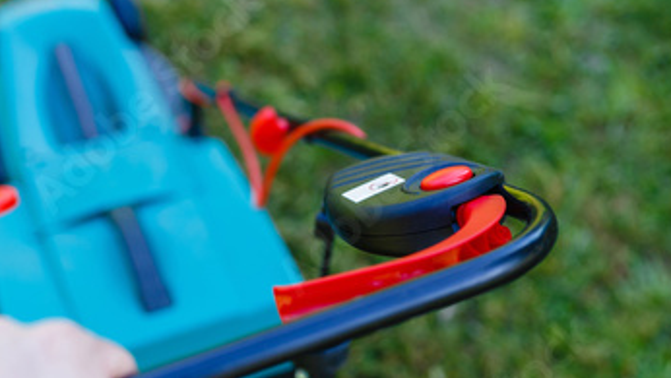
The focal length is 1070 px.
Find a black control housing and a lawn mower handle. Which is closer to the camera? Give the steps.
Black control housing: at (400, 200), depth ≈ 71.1 cm
Lawn mower handle: at (351, 311), depth ≈ 61.4 cm
Depths: 61.4 < 71.1
Closer: lawn mower handle
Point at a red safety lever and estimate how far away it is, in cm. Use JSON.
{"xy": [404, 268], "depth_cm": 67.3}
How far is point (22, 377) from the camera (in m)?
0.59
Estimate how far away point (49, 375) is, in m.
0.60
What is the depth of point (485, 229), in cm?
67.7
